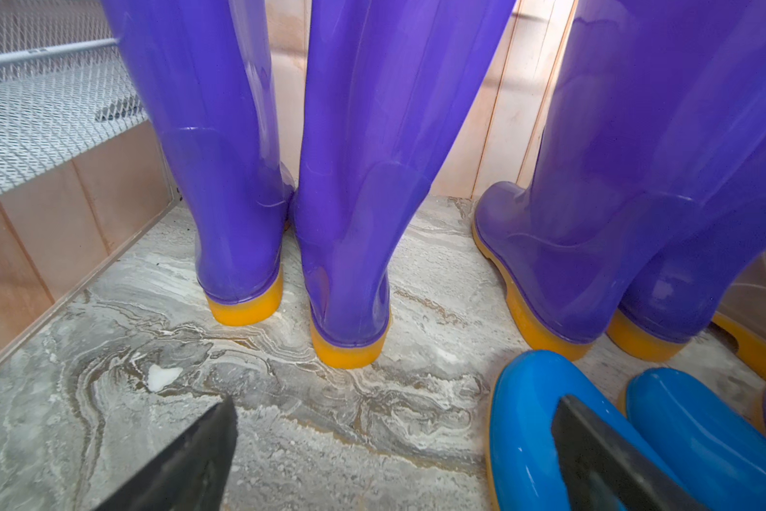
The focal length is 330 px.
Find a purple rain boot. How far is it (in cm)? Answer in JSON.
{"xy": [705, 30], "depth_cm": 14.5}
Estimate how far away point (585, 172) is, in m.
0.217
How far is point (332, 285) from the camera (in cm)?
20.3
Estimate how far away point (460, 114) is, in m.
0.145
